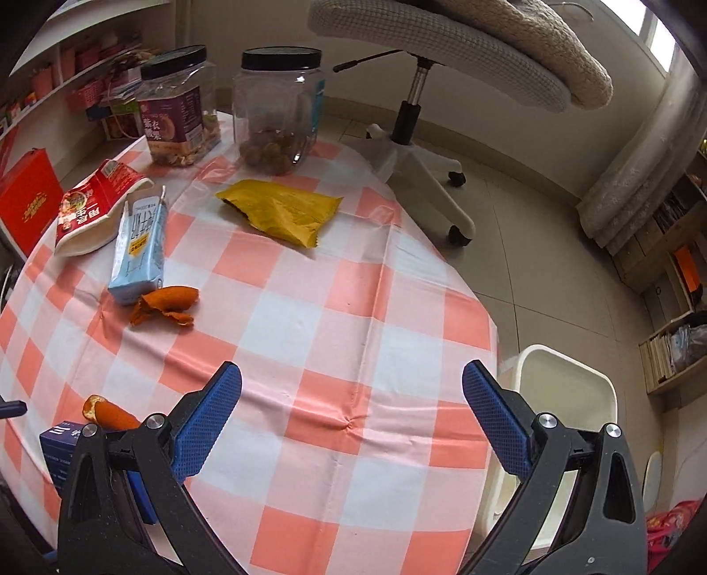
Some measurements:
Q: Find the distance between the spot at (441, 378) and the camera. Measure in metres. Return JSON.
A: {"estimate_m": 0.213}
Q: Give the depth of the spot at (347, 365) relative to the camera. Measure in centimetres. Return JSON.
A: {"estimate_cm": 20.6}
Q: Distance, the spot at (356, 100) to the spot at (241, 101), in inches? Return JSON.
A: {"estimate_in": 36.8}
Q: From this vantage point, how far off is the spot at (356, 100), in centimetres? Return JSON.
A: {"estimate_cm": 95.4}
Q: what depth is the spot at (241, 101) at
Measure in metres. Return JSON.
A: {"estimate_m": 0.237}
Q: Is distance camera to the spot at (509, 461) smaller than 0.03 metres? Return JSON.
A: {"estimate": false}
